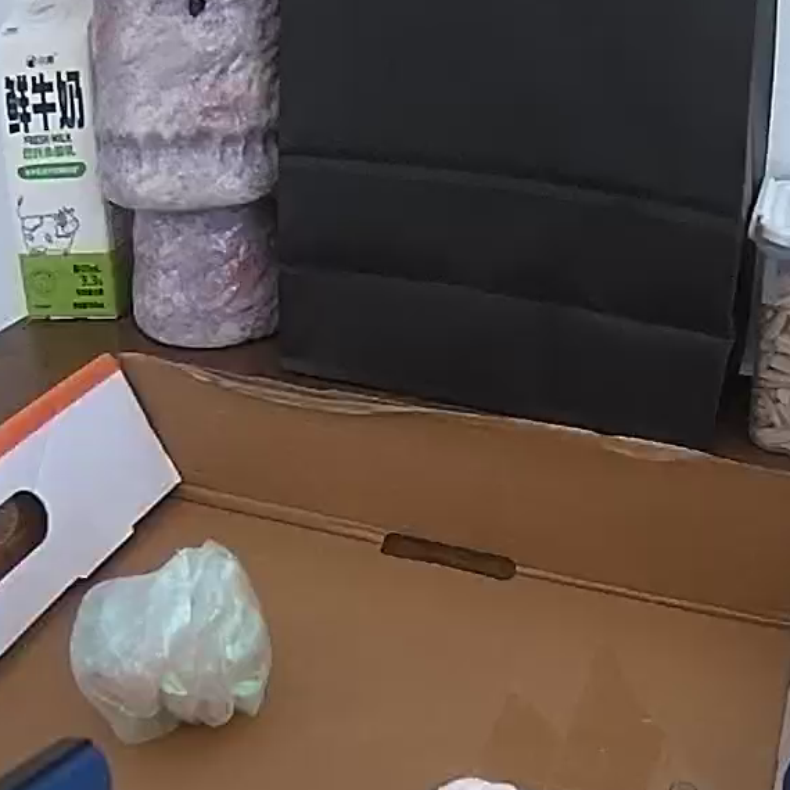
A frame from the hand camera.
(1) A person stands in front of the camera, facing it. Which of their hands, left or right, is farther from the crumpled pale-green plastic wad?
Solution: Left
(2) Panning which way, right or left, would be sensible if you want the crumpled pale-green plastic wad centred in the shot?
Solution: Left
